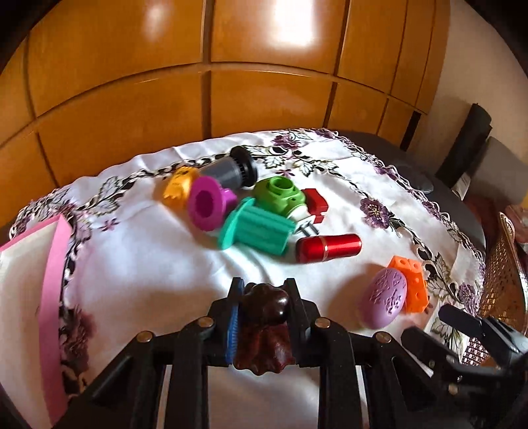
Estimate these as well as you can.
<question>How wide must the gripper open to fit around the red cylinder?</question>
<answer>22 mm</answer>
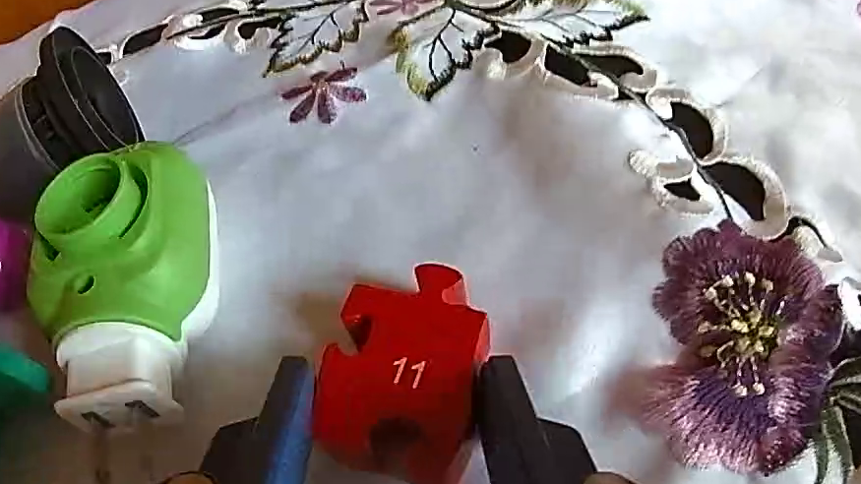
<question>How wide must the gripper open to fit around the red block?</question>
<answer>30 mm</answer>
